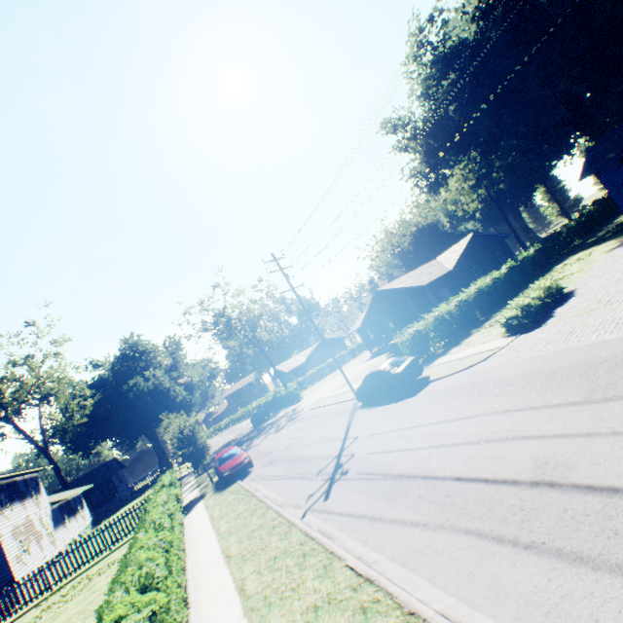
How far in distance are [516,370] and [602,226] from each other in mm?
38931

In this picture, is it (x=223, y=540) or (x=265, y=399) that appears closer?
(x=223, y=540)

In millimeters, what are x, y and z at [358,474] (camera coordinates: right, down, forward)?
(1480, 5112, 9766)

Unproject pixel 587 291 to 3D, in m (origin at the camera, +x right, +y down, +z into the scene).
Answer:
(12.91, -0.93, 14.57)

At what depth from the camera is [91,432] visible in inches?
1970

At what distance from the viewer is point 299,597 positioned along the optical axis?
231 inches

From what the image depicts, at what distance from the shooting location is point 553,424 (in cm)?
663

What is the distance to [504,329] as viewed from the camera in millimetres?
15023

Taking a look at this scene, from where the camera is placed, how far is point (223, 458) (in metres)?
19.7

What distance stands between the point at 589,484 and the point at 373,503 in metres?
4.53

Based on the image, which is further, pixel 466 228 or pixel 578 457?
pixel 466 228

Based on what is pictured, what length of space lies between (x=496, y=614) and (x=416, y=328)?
18240 mm

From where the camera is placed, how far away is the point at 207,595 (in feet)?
25.6

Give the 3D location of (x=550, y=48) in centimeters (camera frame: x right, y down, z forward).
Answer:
(2592, -2856, 3378)

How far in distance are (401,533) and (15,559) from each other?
29684 mm

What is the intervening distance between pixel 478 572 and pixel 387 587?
143 cm

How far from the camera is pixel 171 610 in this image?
647cm

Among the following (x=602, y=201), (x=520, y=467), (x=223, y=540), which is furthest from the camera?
(x=602, y=201)

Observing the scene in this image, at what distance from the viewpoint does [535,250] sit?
2972 centimetres

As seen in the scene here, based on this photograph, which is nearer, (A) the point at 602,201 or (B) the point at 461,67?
(B) the point at 461,67

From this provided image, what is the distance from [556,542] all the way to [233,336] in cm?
5499

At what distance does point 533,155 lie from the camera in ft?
156

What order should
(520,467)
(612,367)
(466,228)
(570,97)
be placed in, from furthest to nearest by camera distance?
(466,228) → (570,97) → (612,367) → (520,467)
